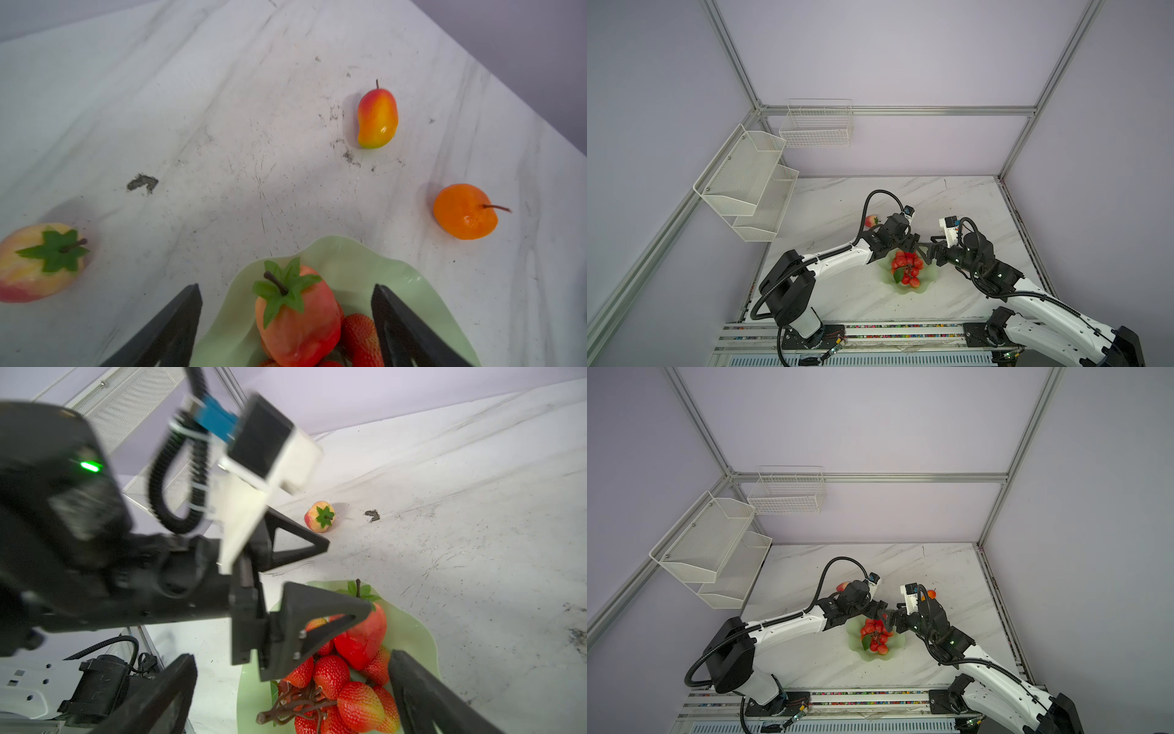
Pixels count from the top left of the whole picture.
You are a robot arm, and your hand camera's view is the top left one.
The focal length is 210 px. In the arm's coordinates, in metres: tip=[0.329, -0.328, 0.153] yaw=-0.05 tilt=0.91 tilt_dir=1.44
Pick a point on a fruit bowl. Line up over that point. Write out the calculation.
Fruit bowl: at (348, 251)
Going straight down, the gripper lands at: (281, 296)
Offset right in the picture ≈ 0.062 m
Offset up in the picture ≈ 0.030 m
Picture right, in the arm's axes = (cos(yaw), sin(yaw)) = (cos(-0.05), sin(-0.05)) = (0.999, -0.050)
Picture up, in the arm's axes = (-sin(yaw), cos(yaw)) = (0.050, 0.999)
Move = offset right × picture right + offset up × picture up = 0.062 × (0.999, -0.050) + 0.030 × (0.050, 0.999) = (0.063, 0.027) m
Goal = tip + move = (0.329, -0.328) + (0.063, 0.027) = (0.392, -0.301) m
Distance to move = √(0.063² + 0.027²) = 0.069 m
Lined up before moving (within 0.02 m)? 0.069 ≥ 0.02, so no
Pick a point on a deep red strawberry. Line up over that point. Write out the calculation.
Deep red strawberry: at (363, 335)
Going straight down, the gripper lands at: (281, 296)
Offset right in the picture ≈ 0.068 m
Offset up in the picture ≈ -0.028 m
Picture right, in the arm's axes = (cos(yaw), sin(yaw)) = (cos(-0.05), sin(-0.05)) = (0.999, -0.050)
Picture up, in the arm's axes = (-sin(yaw), cos(yaw)) = (0.050, 0.999)
Move = offset right × picture right + offset up × picture up = 0.068 × (0.999, -0.050) + (-0.028) × (0.050, 0.999) = (0.067, -0.031) m
Goal = tip + move = (0.329, -0.328) + (0.067, -0.031) = (0.396, -0.359) m
Distance to move = √(0.067² + (-0.031)²) = 0.074 m
Lined up before moving (within 0.02 m)? 0.074 ≥ 0.02, so no
